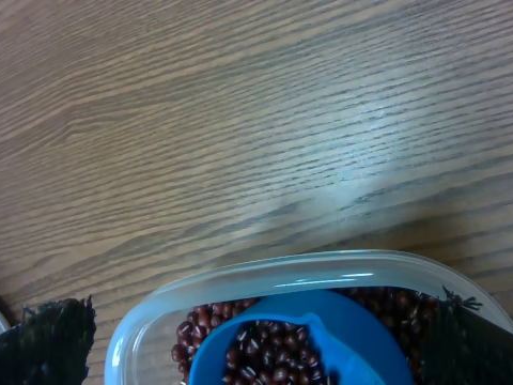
How far must the arm move sideways so the gripper is aligned with the bowl @ (138, 364)?
a: 0.056m to the left b: 0.056m to the right
Answer: a
What direction, left or right, puts the gripper in line with the blue scoop @ (361, 353)?
a: left b: right
Answer: b
Going 0.02m along the direction the fingers point: short of the blue scoop @ (361, 353) still?
a: Yes b: No
Answer: b
